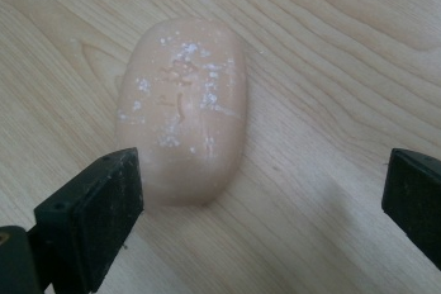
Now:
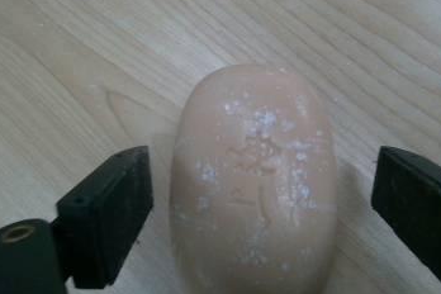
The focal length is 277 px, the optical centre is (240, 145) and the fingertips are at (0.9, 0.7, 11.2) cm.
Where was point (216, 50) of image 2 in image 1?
[171, 15]
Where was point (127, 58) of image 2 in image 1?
[101, 20]
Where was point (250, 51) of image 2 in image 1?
[197, 16]
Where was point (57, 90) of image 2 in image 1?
[44, 43]
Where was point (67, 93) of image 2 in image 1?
[52, 45]
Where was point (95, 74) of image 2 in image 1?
[75, 31]
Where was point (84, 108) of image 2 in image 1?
[64, 56]
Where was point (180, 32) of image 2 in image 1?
[145, 2]
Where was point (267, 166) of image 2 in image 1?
[186, 80]
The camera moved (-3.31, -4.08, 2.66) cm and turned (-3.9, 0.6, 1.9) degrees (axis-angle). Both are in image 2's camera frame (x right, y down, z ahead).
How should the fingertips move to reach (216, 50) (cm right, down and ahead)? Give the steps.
Match in image 1: (171, 15)
Lens distortion: small
Corrected for the turn = (171, 15) rotated by (3.9, -0.6, -1.9) degrees = (161, -7)
Shift in y = -7 - 50 = -57 px
Pixels from centre = -7 - 145 = -152 px
Depth = (focal length * move down - pixels from centre * move ahead) / shift = (277 * (-4.08) - (-152) * 2.66) / (-57) = (-1130.16 - (-404.32)) / (-57) = -725.84 / (-57) = 12.7 cm
Right of the camera = (x - centre x) * depth / focal length = (216 - 240) * 12.7 / 277 = -1.1 cm
Down from the camera = (y - centre y) * depth / focal length = (50 - 145) * 12.7 / 277 = -4.4 cm
From the fingertips = (right, down, depth) - fingertips = (-1.1, -4.4, 12.7) - (0.9, 0.7, 11.2) = (-2.0, -5.1, 1.5) cm
Between the fingers? no
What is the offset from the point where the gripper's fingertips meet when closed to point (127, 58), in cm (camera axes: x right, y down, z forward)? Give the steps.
Match in image 1: (101, 20)
Lens distortion: small
Corrected for the turn = (101, 20) rotated by (3.9, -0.6, -1.9) degrees = (88, 1)
Shift in y = 1 - 58 = -57 px
Pixels from centre = 1 - 145 = -144 px
Depth = (focal length * move down - pixels from centre * move ahead) / shift = (277 * (-4.08) - (-144) * 2.66) / (-57) = (-1130.16 - (-383.04)) / (-57) = -747.12 / (-57) = 13.1 cm
Right of the camera = (x - centre x) * depth / focal length = (127 - 240) * 13.1 / 277 = -5.3 cm
Down from the camera = (y - centre y) * depth / focal length = (58 - 145) * 13.1 / 277 = -4.1 cm
From the fingertips = (right, down, depth) - fingertips = (-5.3, -4.1, 13.1) - (0.9, 0.7, 11.2) = (-6.2, -4.8, 1.9) cm
Between the fingers? no
